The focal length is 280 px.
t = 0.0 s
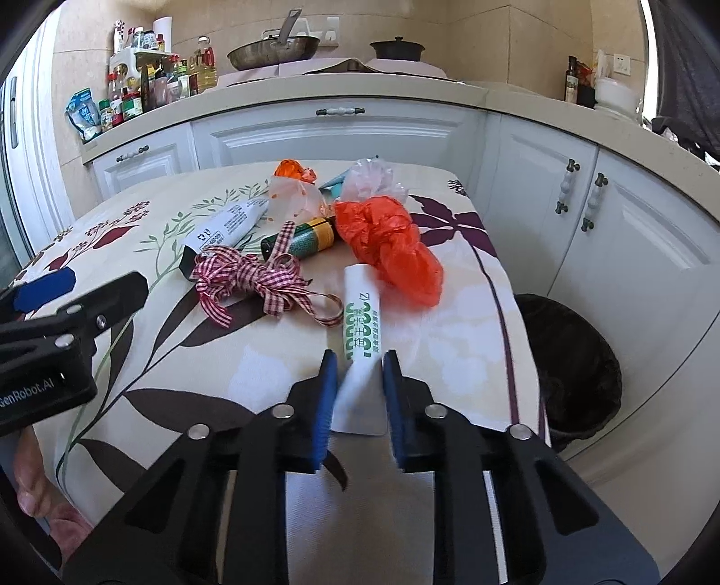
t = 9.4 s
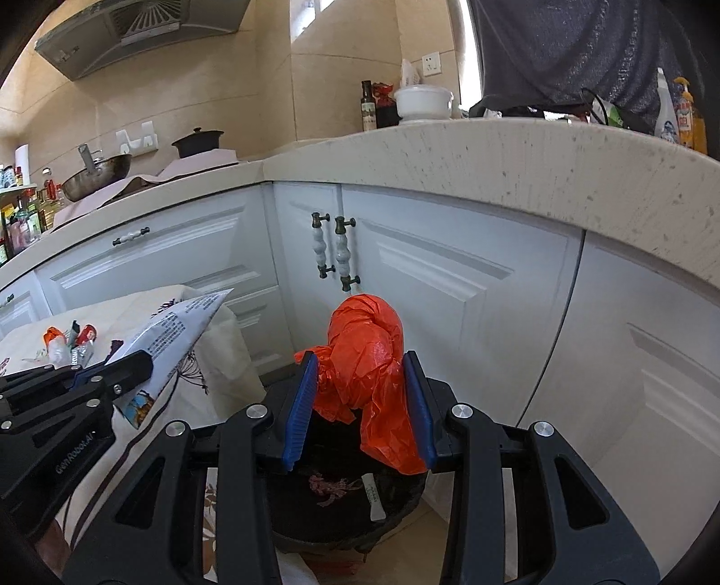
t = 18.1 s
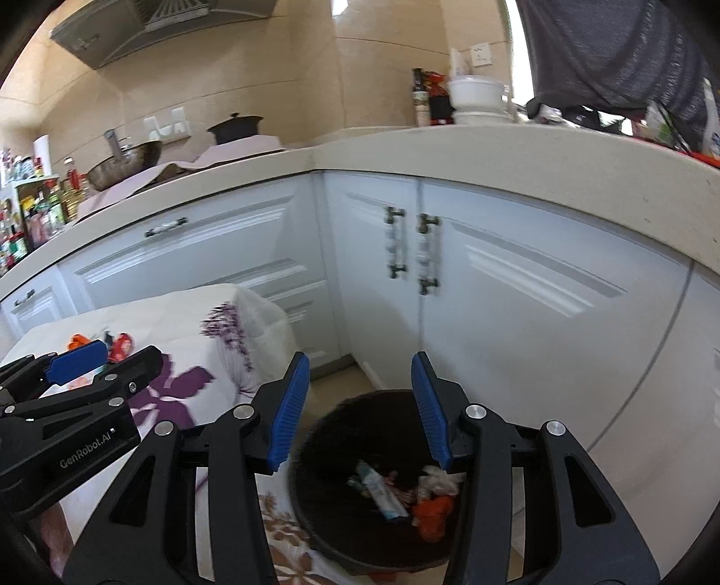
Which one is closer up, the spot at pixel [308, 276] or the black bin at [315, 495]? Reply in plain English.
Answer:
When the spot at pixel [308, 276] and the black bin at [315, 495] are compared by distance to the camera, the closer is the black bin at [315, 495].
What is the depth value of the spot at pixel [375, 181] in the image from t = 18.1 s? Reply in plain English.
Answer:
The photo places the spot at pixel [375, 181] in the image from t = 18.1 s at a depth of 45.5 centimetres.
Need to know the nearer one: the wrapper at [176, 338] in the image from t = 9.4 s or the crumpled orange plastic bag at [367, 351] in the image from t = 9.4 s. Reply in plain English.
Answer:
Between the crumpled orange plastic bag at [367, 351] in the image from t = 9.4 s and the wrapper at [176, 338] in the image from t = 9.4 s, the nearer to the camera turns out to be the crumpled orange plastic bag.
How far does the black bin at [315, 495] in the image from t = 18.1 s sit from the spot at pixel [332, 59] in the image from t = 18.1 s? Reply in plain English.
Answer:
The Euclidean distance from the spot at pixel [332, 59] in the image from t = 18.1 s to the black bin at [315, 495] in the image from t = 18.1 s measures 102.9 centimetres.
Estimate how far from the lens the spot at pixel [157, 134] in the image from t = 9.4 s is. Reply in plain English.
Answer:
The camera is separated from the spot at pixel [157, 134] in the image from t = 9.4 s by 81.6 centimetres.
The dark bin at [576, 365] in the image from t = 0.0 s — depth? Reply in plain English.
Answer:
The estimated depth of the dark bin at [576, 365] in the image from t = 0.0 s from the camera is 38.6 centimetres.
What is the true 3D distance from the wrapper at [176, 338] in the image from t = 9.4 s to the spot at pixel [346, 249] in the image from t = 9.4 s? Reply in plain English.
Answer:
distance from the wrapper at [176, 338] in the image from t = 9.4 s to the spot at pixel [346, 249] in the image from t = 9.4 s is roughly 28.8 centimetres
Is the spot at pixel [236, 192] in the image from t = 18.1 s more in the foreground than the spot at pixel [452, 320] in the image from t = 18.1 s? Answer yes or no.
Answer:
no
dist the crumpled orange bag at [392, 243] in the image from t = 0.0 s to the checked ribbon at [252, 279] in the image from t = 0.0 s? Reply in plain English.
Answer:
The distance from the crumpled orange bag at [392, 243] in the image from t = 0.0 s to the checked ribbon at [252, 279] in the image from t = 0.0 s is 8.2 centimetres.
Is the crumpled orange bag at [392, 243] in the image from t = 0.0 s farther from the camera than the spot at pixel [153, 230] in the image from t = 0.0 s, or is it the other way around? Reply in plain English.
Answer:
Of the two, the crumpled orange bag at [392, 243] in the image from t = 0.0 s and the spot at pixel [153, 230] in the image from t = 0.0 s, the farther is the spot at pixel [153, 230] in the image from t = 0.0 s.
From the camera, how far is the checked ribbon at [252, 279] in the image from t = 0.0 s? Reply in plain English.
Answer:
In camera coordinates, the checked ribbon at [252, 279] in the image from t = 0.0 s has a depth of 15.3 centimetres.
